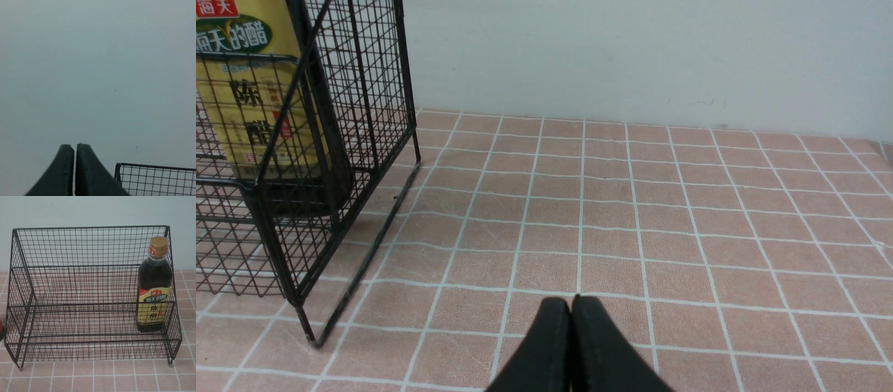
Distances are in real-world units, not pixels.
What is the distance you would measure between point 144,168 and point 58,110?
0.769ft

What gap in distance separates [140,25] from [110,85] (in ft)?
0.450

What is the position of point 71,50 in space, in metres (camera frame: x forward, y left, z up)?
(0.514, 0.055, 0.100)

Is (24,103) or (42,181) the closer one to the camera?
(42,181)

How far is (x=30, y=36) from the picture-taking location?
0.500 meters

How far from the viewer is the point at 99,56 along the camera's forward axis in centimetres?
52.3

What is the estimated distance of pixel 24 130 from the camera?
52.8 cm

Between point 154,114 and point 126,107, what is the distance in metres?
0.064

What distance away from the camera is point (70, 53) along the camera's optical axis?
1.690 ft

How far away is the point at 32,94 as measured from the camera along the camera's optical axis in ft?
1.698

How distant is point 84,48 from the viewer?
1.697ft

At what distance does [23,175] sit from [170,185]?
340 mm

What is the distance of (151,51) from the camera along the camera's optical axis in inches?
21.07

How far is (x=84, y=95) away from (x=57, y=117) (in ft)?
0.250

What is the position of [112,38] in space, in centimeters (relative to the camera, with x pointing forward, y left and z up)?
(52.1, -3.0, 12.4)

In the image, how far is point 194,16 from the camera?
53.4cm

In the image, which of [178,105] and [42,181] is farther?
[178,105]

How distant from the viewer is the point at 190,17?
0.533 meters

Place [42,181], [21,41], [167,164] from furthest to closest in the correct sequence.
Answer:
[167,164] > [21,41] > [42,181]

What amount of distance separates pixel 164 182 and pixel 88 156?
540 mm

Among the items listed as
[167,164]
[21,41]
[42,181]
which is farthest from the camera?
[167,164]

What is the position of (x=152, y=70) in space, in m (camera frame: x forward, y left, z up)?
(0.542, -0.116, 0.058)
